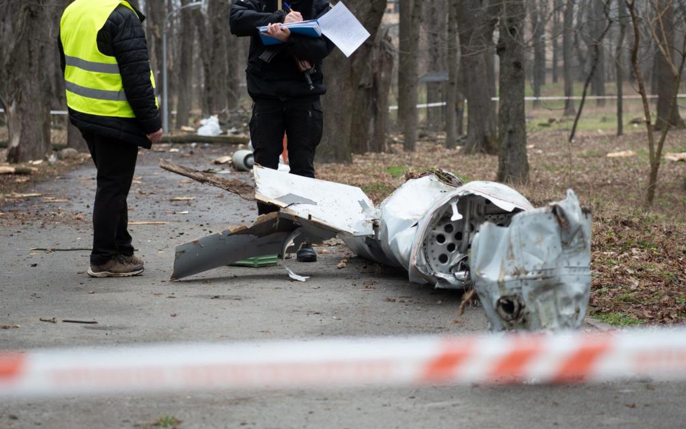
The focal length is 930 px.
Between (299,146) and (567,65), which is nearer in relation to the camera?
(299,146)

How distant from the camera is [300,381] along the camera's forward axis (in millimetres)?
4052

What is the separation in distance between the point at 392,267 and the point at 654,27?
21.8ft

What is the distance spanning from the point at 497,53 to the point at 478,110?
960 centimetres

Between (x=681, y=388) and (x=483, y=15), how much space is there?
65.8ft

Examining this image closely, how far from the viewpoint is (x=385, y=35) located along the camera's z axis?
2650 cm

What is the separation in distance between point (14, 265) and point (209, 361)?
3.72m

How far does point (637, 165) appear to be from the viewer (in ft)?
71.5

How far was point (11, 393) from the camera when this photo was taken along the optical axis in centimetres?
375

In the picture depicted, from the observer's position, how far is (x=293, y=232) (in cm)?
655

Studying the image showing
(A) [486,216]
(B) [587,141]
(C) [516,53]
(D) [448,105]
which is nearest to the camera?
(A) [486,216]

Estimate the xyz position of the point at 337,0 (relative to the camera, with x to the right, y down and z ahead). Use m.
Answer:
(-0.10, -3.87, 16.70)

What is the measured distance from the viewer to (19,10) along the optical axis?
1908 cm

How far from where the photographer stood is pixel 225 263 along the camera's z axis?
259 inches

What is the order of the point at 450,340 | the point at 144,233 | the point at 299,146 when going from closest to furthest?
the point at 450,340
the point at 299,146
the point at 144,233

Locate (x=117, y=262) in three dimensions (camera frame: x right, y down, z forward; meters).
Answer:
(-1.64, 0.35, 6.71)

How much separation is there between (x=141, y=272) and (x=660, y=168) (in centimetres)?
1671

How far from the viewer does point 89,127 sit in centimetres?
631

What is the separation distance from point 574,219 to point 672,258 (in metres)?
3.76

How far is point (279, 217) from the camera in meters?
6.43

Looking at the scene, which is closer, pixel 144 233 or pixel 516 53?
pixel 144 233

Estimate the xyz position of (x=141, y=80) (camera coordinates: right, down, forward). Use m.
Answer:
(-1.37, -0.91, 6.27)

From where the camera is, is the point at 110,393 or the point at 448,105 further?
the point at 448,105
